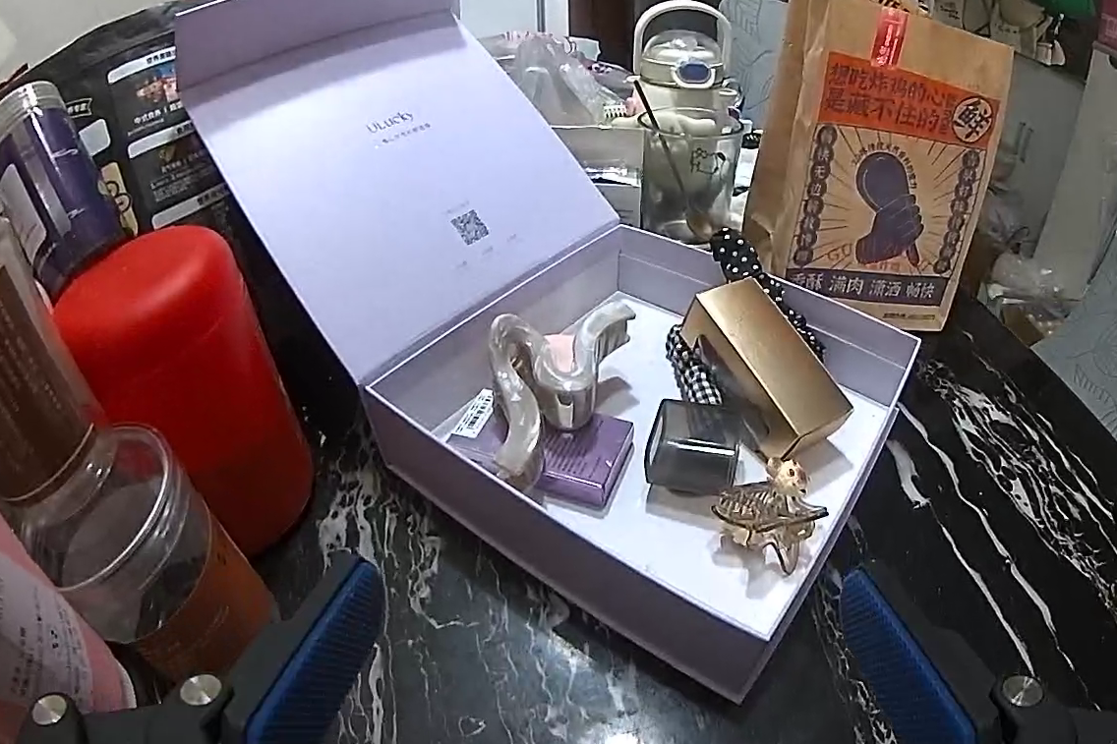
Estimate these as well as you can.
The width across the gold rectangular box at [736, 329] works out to 51 millimetres.
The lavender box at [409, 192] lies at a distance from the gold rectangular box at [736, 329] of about 203 millimetres.
